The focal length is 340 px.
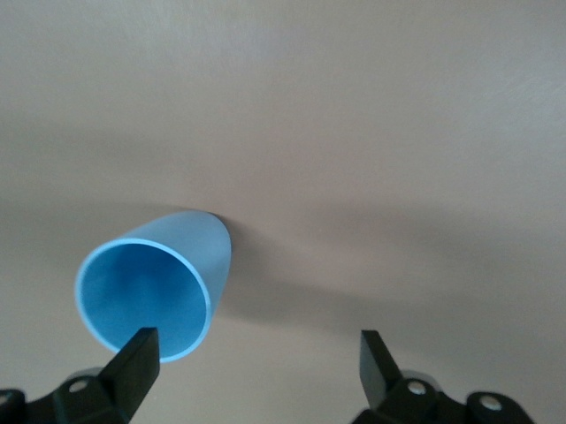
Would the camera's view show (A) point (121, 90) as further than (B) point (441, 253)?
No

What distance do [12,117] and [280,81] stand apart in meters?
0.22

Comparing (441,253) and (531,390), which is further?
(531,390)

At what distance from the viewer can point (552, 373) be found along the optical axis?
30.8 centimetres

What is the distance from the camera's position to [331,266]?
29.2 centimetres

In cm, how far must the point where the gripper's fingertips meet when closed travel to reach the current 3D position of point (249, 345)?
16.9

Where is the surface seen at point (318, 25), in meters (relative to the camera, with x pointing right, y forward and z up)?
(0.024, 0.242, 0.134)

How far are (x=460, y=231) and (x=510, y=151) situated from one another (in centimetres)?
7.1

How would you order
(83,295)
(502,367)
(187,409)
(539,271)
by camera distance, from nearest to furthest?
(83,295) < (539,271) < (502,367) < (187,409)

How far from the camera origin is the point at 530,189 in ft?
0.87

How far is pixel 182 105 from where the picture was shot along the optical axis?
0.863ft

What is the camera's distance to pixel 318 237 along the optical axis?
0.29 meters

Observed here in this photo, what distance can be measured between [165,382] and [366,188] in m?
0.27

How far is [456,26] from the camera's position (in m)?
0.24

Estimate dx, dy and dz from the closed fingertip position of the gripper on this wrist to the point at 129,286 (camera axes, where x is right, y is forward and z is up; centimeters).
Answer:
(-9.6, 7.0, 0.9)

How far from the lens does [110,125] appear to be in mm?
271

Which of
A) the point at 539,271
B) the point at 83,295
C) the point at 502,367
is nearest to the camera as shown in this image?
the point at 83,295

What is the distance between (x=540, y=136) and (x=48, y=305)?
44.5 centimetres

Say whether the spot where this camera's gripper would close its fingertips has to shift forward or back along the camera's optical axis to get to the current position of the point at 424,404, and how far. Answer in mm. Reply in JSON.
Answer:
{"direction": "back", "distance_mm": 67}

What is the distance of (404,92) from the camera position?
251 millimetres

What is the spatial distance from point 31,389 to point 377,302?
0.36 m

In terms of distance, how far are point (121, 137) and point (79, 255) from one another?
117 mm

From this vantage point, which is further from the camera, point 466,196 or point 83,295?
point 466,196

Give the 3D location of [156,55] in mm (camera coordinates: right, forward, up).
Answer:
(-96, 254, 119)

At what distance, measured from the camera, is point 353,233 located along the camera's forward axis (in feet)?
0.93

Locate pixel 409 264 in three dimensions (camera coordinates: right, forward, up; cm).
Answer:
(10.5, 28.8, -4.3)

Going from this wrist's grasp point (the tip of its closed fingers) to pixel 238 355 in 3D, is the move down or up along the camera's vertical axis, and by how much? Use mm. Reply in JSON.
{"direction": "down", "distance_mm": 75}
